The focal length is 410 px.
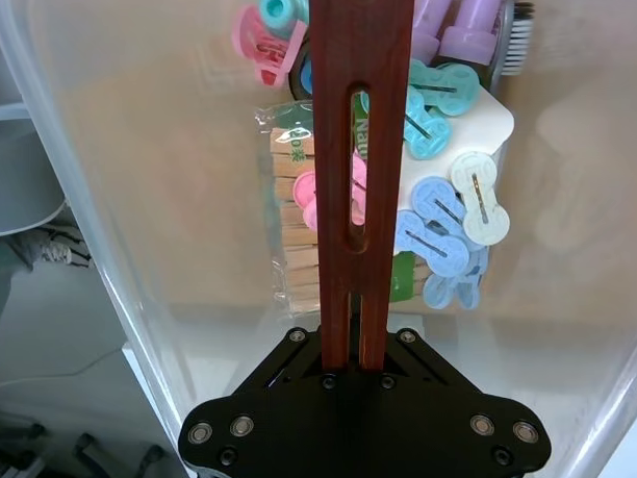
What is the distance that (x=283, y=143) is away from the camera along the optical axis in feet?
0.774

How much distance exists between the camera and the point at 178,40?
243 mm

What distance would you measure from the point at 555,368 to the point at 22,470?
250.9cm

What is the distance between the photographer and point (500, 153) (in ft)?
0.789

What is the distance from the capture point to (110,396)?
5.198 feet

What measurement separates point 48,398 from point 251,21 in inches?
81.27

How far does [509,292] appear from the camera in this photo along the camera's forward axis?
301 mm

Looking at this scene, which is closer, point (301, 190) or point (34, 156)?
point (301, 190)

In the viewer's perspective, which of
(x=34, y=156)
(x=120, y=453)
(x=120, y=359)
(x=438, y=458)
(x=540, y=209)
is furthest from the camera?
(x=120, y=453)

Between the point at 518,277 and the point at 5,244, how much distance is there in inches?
44.70

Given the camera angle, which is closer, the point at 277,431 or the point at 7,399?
the point at 277,431

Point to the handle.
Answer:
(360,150)

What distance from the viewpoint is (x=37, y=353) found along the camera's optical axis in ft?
5.156

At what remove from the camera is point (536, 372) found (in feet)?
1.061

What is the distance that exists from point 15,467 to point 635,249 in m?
2.613

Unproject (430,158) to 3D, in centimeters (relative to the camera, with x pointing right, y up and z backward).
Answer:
(6.1, 4.4, -22.5)

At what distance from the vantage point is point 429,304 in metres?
0.276

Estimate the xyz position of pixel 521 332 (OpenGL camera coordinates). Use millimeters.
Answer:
(158, -73, -314)
